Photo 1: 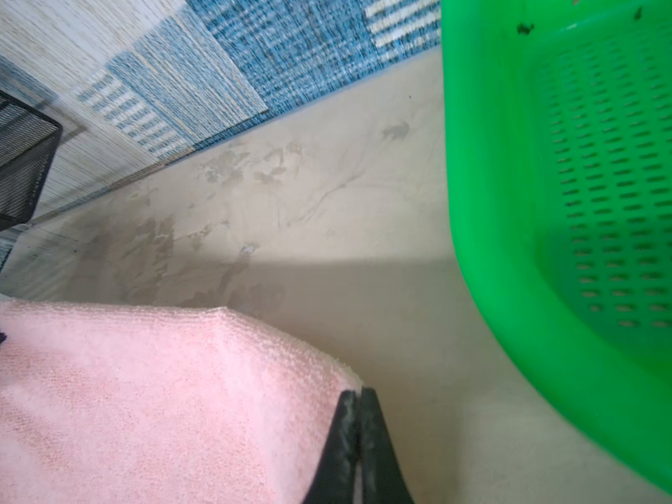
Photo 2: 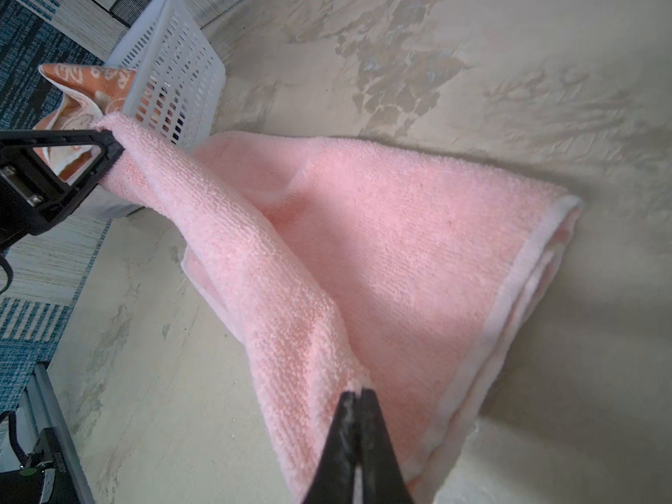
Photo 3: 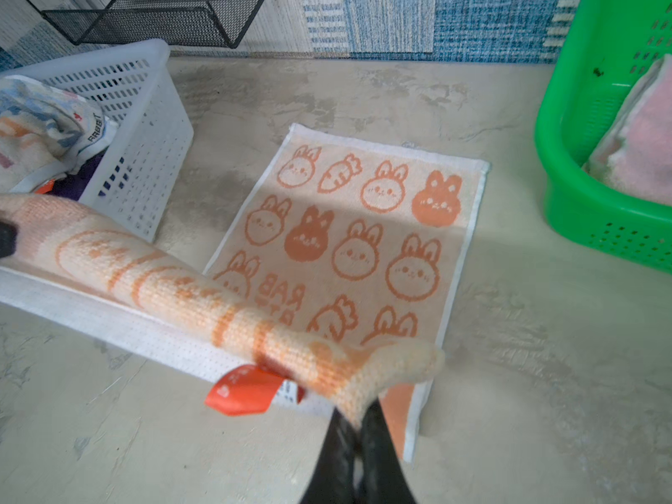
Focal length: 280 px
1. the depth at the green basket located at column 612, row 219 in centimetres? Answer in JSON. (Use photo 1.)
{"value_cm": 13.0}
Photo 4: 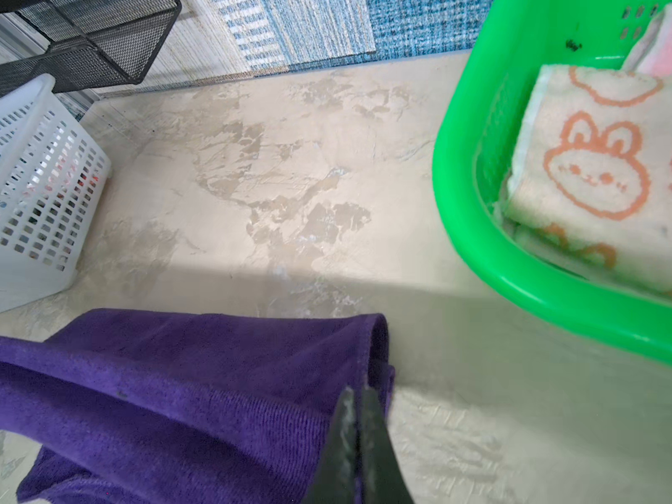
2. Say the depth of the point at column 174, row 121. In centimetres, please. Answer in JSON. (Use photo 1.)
{"value_cm": 37.0}
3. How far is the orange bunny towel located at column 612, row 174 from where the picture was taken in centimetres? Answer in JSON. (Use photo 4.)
{"value_cm": 13.7}
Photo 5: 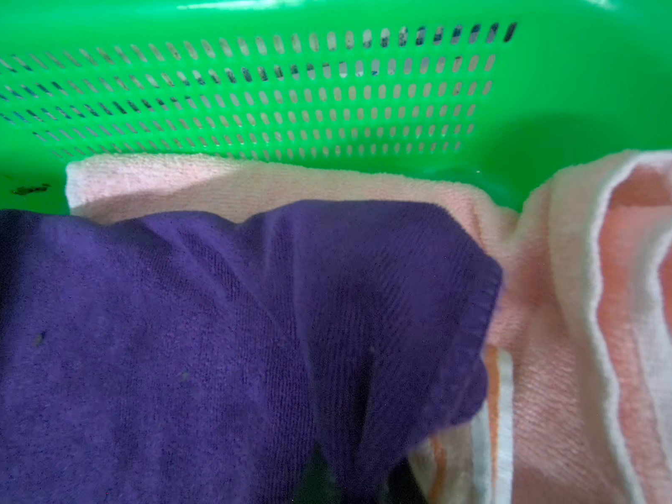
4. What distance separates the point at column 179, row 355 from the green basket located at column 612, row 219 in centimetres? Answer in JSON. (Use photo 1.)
{"value_cm": 25.4}
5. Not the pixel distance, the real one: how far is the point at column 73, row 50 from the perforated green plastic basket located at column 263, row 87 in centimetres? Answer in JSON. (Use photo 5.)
{"value_cm": 7.2}
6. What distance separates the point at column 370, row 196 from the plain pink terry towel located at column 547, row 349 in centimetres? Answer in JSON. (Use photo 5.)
{"value_cm": 10.5}
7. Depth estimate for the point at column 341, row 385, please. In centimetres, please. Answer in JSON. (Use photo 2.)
{"value_cm": 11.4}
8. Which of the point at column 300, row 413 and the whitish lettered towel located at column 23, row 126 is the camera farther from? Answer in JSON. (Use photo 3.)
{"value": "whitish lettered towel located at column 23, row 126"}
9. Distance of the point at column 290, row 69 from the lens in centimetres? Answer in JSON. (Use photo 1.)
{"value_cm": 30.2}
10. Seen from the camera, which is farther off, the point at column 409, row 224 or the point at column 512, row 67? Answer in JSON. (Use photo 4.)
{"value": "point at column 409, row 224"}
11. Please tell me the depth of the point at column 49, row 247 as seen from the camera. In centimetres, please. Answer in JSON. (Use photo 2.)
{"value_cm": 59.3}
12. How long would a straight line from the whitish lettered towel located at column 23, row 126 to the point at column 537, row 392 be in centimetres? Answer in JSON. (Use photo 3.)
{"value_cm": 65.3}
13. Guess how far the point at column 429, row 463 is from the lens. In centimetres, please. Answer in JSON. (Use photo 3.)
{"value_cm": 20.7}
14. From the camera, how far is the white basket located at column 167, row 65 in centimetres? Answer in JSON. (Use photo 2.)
{"value_cm": 35.9}
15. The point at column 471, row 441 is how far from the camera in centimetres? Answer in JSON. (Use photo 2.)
{"value_cm": 13.2}
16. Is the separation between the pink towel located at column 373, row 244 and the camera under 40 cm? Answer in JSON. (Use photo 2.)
{"value": true}
